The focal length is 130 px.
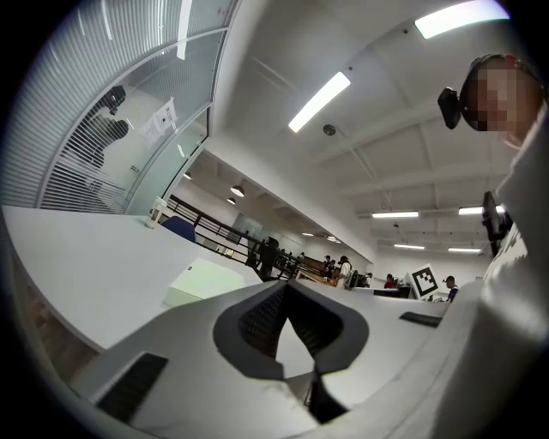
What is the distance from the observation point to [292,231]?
615.6cm

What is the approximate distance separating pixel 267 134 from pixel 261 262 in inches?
115.09

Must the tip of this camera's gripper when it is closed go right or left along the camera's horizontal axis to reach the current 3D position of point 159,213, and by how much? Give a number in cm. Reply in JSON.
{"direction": "left", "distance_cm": 73.8}

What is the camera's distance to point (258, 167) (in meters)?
2.744

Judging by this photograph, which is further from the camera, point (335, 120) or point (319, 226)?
point (319, 226)

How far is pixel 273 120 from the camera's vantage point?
8.185 ft

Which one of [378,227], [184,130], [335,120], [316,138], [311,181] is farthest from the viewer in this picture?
[378,227]

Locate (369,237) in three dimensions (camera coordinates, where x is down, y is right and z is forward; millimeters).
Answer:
(863, 3922, 4954)

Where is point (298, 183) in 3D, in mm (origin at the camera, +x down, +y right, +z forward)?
(-862, 507, 3248)

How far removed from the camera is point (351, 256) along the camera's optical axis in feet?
17.107

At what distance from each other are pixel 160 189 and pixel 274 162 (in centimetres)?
235.0

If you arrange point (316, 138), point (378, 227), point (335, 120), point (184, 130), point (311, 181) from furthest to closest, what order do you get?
point (378, 227)
point (311, 181)
point (316, 138)
point (335, 120)
point (184, 130)

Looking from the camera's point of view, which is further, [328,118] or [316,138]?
[316,138]

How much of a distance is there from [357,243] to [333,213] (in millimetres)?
1884

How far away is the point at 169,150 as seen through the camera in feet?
4.152

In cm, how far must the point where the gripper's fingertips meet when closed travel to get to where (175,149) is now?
216.5

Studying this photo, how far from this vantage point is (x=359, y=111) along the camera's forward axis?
1.668 metres

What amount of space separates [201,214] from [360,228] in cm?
534.5

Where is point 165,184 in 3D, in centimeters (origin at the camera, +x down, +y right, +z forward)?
(-53.2, -185.7, 167.4)

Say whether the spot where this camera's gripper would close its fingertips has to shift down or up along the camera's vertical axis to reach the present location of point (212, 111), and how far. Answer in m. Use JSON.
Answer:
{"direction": "up", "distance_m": 1.623}

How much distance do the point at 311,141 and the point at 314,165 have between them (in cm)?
84.1

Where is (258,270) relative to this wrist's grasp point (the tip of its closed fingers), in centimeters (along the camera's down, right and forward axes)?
(91.3, -38.0, 212.0)

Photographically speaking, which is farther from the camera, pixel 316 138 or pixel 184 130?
pixel 316 138

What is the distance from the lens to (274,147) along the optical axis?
294.0cm

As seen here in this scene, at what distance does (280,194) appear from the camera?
301.1cm

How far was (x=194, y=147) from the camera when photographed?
1.863m

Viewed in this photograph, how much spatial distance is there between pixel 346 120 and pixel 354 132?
30.9 centimetres
